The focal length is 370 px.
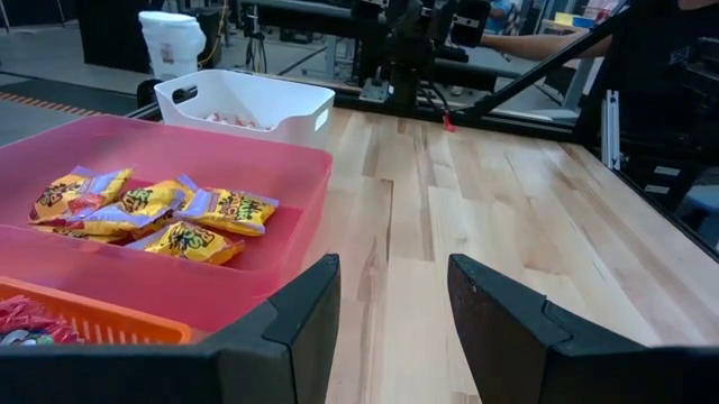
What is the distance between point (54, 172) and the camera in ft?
1.091

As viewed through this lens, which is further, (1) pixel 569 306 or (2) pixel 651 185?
(2) pixel 651 185

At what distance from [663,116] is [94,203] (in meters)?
0.882

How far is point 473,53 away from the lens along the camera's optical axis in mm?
1132

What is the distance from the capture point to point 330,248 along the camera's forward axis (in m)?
0.338

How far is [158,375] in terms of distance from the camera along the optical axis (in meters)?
0.036

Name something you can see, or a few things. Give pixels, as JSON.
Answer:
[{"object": "yellow packets", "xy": [180, 219]}]

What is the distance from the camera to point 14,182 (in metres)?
0.300

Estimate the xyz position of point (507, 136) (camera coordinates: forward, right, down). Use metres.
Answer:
(0.692, 0.275, -0.132)

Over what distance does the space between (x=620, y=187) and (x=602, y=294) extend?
0.975 ft

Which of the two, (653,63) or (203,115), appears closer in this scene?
(203,115)

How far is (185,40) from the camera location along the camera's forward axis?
3.271 m

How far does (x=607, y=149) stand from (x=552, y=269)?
0.404 meters

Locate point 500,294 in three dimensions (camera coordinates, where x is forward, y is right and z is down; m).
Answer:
(0.077, 0.029, 0.019)

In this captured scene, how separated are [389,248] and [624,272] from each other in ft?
0.780

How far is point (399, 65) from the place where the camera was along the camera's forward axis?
0.671 meters

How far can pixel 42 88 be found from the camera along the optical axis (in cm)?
302.1
